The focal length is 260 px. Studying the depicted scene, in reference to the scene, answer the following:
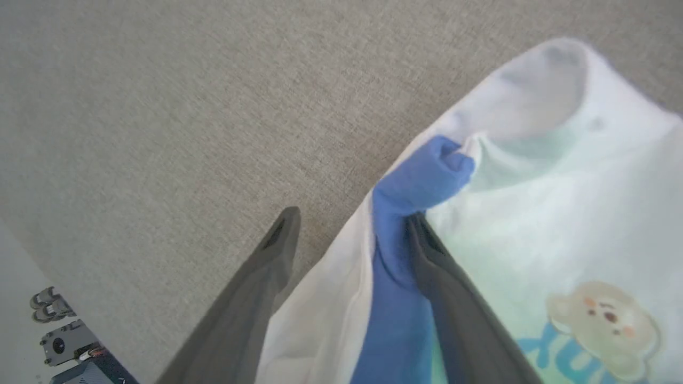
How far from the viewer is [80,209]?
136 millimetres

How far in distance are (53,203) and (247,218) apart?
4.79 inches

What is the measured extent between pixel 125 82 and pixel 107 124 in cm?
2.4

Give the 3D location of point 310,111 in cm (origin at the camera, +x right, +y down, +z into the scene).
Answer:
(-1.4, -3.6, 11.8)

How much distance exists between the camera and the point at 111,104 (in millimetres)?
136

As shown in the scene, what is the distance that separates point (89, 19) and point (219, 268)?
16.5cm

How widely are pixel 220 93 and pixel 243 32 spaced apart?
1.28 inches

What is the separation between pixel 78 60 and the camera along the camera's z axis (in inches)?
5.60

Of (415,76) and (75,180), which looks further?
(75,180)

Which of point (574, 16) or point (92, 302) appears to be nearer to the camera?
point (574, 16)

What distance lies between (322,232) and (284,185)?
0.085 feet

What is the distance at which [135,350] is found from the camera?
0.407 ft

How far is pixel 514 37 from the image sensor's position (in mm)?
112

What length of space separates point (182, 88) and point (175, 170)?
41 millimetres

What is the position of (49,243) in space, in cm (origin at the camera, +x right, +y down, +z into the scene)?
(-16.3, 2.9, 13.9)

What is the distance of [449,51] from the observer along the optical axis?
4.48 inches

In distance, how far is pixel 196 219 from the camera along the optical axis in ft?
0.393

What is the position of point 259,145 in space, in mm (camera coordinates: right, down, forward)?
(-37, -21, 118)

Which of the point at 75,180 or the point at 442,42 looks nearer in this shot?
the point at 442,42

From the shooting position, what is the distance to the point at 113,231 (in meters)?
0.131

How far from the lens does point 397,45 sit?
11.7 centimetres
